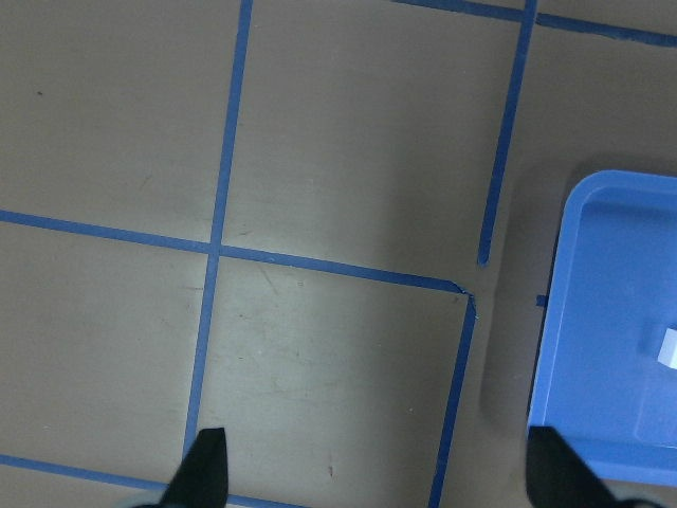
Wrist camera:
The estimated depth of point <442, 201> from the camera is 0.438 m.
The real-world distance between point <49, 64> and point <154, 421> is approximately 0.343 m.
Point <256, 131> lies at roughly 0.437 m from the camera.
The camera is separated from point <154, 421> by 0.468 m.
